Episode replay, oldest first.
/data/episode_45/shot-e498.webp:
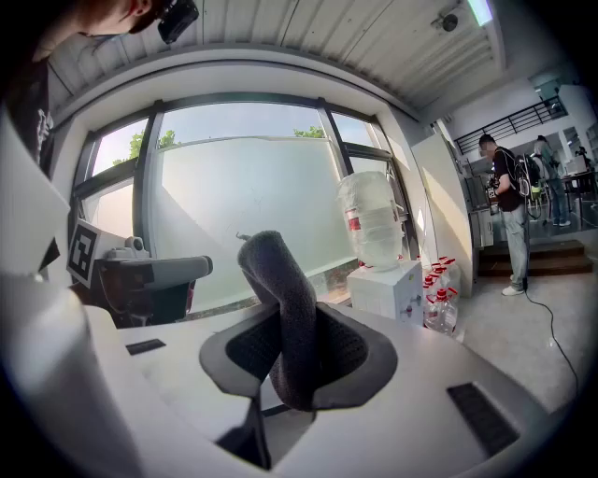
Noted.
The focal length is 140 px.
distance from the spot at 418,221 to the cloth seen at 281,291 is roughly 203.3 cm
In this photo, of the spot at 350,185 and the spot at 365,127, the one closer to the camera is the spot at 350,185.
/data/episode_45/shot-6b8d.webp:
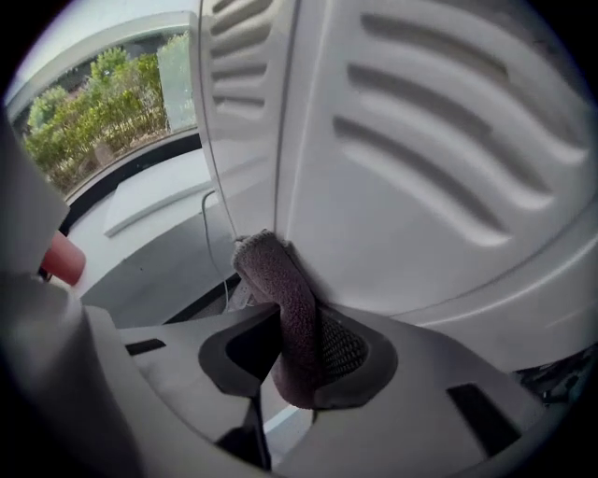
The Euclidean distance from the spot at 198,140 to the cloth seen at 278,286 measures 47.8 cm.
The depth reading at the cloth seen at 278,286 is 7.4 cm.
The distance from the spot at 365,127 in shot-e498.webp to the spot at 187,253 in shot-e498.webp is 257.9 cm.
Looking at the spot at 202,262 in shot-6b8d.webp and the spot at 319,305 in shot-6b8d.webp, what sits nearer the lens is the spot at 319,305 in shot-6b8d.webp.
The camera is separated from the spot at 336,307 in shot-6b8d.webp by 7.3 cm.
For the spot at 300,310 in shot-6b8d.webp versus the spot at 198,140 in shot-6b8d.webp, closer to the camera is the spot at 300,310 in shot-6b8d.webp.
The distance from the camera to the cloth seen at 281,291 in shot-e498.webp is 9.0 cm.
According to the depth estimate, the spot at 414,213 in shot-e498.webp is 148.7 cm from the camera.
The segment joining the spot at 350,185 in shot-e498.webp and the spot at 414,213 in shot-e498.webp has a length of 150.1 cm.
